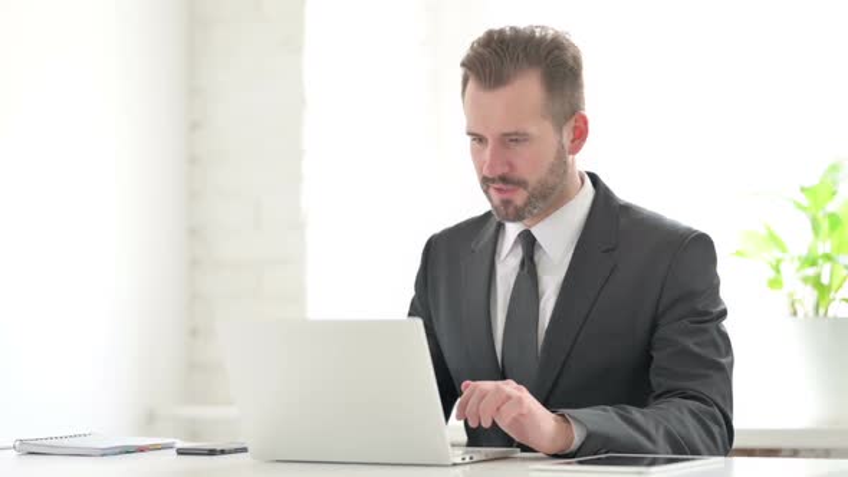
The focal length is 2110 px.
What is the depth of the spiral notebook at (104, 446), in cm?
319.5
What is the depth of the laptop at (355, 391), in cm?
272.9
